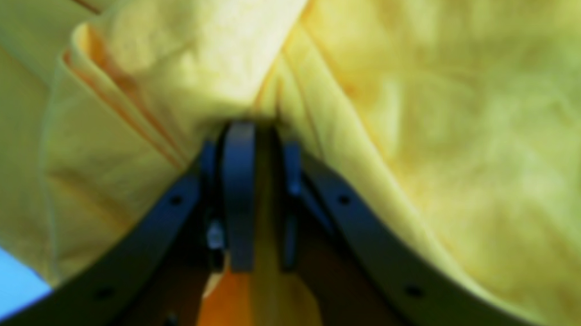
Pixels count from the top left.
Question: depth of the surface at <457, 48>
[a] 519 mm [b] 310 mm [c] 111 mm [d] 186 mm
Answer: c

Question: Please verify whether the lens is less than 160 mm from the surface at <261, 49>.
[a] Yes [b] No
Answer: a

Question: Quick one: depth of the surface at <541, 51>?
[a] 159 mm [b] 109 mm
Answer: b

